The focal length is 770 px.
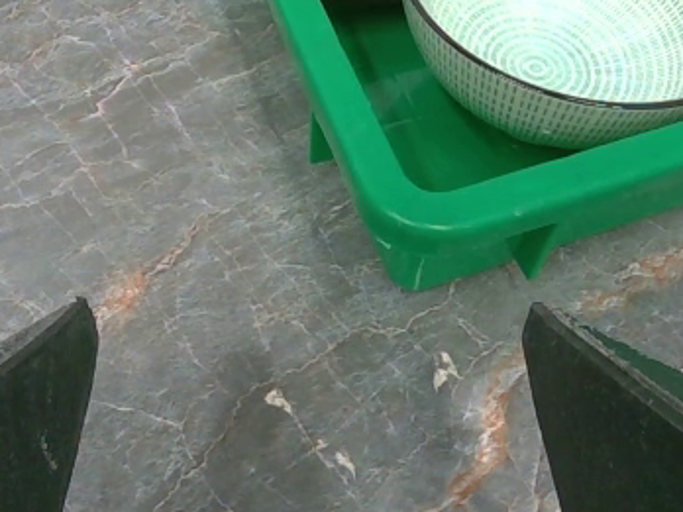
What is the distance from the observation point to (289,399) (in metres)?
0.216

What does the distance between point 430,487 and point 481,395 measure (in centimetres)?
3.0

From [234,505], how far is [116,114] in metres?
0.138

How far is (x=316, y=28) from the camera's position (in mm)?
200

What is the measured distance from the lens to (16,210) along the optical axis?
0.241 metres

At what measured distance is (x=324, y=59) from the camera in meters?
0.195

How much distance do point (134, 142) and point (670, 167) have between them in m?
0.167

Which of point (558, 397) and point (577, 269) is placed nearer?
point (558, 397)

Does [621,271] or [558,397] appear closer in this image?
[558,397]

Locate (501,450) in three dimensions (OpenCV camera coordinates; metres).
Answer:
(0.043, 0.052, 0.211)

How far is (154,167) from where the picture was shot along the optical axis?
252mm

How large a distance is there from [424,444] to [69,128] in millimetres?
157

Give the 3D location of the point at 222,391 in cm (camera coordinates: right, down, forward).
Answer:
(-3.3, 3.8, 21.6)

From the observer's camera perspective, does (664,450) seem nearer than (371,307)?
Yes

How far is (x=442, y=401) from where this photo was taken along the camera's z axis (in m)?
0.217

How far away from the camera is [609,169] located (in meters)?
0.181

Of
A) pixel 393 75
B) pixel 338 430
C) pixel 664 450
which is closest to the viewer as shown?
pixel 664 450

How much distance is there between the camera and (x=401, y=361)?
0.222 m

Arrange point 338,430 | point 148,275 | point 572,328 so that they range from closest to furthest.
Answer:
point 572,328
point 338,430
point 148,275

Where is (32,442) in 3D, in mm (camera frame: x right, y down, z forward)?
(-47, 28, 116)

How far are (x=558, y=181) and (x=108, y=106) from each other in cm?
16.0

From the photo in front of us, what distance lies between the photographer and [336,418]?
21.3 cm

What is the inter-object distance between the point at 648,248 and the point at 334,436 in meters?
0.117
